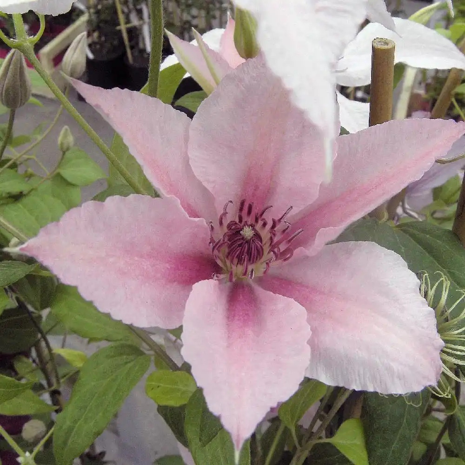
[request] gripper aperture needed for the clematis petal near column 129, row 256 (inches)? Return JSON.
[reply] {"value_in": 1.5}
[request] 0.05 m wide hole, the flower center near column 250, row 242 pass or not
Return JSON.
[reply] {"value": true}
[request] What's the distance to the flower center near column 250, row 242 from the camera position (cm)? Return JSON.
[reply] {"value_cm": 26.1}
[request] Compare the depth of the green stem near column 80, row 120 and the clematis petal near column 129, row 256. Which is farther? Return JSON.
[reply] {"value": "green stem"}
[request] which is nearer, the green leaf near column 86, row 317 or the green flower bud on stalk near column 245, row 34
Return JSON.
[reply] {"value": "green flower bud on stalk"}
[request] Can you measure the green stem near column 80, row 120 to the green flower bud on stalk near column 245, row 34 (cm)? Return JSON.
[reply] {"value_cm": 6.6}
